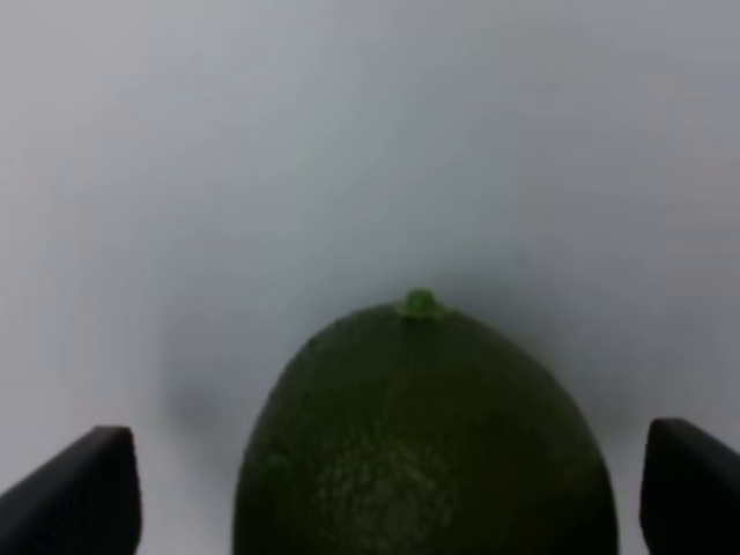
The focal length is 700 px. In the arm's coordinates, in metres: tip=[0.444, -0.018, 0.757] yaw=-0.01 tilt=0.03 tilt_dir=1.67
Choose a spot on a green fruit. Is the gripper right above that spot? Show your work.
Green fruit: pixel (422, 445)
Spot straight below the gripper: (380, 375)
Error right in the image ≈ 0.003 m
Error up in the image ≈ 0.019 m (measured parallel to the ground, though from here the point appears below the landing spot)
Image right, in the arm's axes = (cos(yaw), sin(yaw)) = (cos(-0.01), sin(-0.01)) = (1.000, -0.010)
Image up, in the arm's axes = (-sin(yaw), cos(yaw)) = (0.010, 1.000)
Move = error right × image right + error up × image up = 0.003 × (1.000, -0.010) + 0.019 × (0.010, 1.000) = (0.003, 0.019) m
Goal = tip + move = (0.444, -0.018) + (0.003, 0.019) = (0.447, 0.001) m
Distance to move = √(0.003² + 0.019²) = 0.019 m
Lined up (within 0.02 m)? 0.019 < 0.02, so yes
